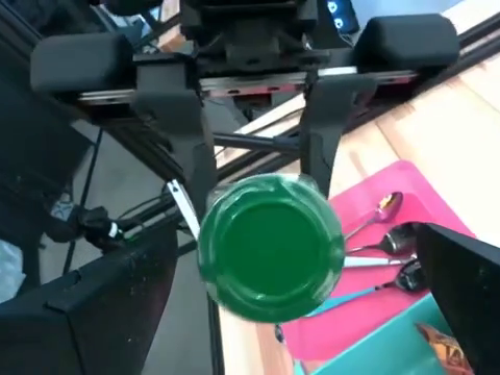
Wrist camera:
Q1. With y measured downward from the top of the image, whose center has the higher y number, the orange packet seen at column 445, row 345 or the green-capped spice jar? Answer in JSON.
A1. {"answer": "the orange packet"}

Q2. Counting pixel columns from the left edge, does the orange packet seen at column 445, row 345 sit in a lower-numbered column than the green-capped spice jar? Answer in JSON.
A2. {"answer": "no"}

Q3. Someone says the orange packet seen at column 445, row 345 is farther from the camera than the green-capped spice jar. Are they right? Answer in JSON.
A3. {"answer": "yes"}

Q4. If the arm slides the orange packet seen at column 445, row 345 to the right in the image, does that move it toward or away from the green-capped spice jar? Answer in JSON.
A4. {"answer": "away from"}

